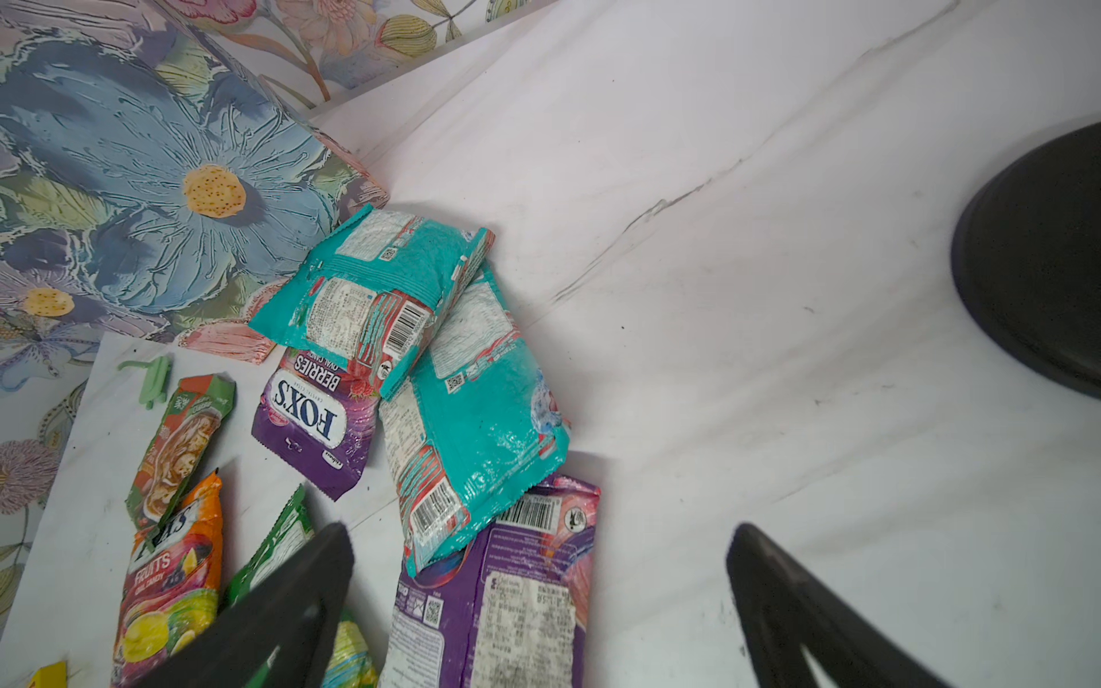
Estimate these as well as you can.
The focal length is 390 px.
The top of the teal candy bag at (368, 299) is 5.7 centimeters above the tabletop.
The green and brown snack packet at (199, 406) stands 3.0 centimeters high.
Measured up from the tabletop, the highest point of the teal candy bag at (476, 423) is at 4.7 centimeters.
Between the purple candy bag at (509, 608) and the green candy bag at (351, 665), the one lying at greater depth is the green candy bag.
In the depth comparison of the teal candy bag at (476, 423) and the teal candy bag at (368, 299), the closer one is the teal candy bag at (476, 423).
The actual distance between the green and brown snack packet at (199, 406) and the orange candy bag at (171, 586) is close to 15.7 centimeters.
